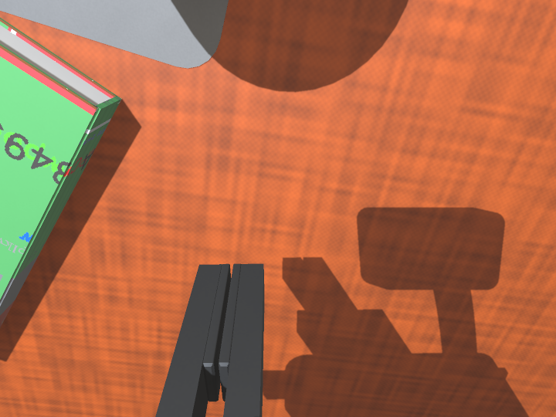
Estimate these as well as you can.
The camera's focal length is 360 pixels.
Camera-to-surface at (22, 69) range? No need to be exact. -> about 118mm
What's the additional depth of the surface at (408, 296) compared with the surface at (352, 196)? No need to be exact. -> about 27mm
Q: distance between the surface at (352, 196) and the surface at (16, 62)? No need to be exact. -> about 134mm
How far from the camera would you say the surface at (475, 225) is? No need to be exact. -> about 169mm
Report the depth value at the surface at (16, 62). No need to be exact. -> about 118mm
